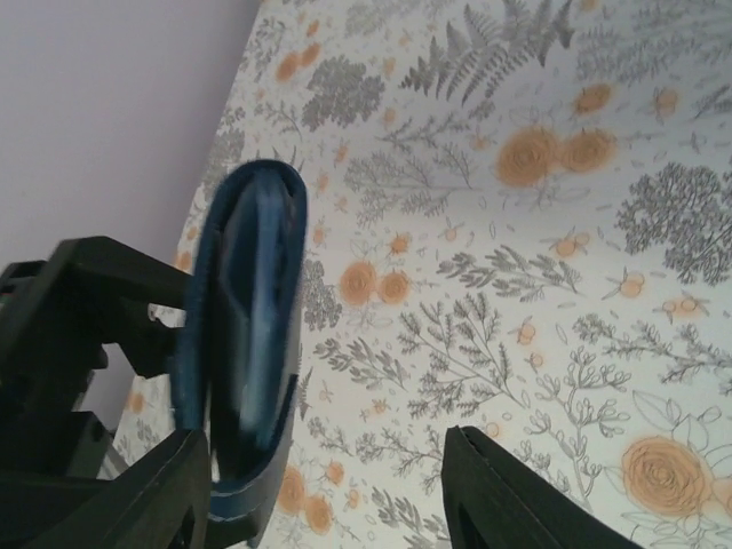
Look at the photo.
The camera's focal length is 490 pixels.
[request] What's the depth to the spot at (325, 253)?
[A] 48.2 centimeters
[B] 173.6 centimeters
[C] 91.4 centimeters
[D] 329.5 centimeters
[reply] A
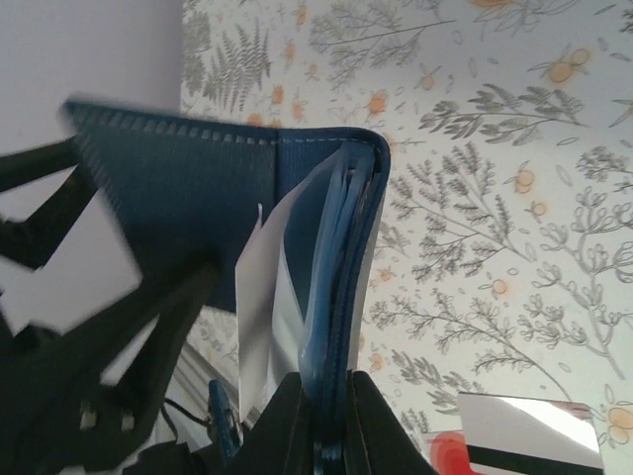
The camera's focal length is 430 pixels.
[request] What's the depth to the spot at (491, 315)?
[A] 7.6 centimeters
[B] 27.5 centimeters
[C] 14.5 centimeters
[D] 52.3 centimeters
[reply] B
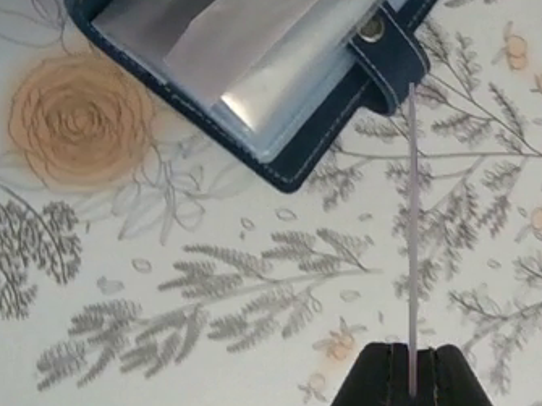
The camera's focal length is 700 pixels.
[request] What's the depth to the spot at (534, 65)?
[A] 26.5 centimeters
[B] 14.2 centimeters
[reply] A
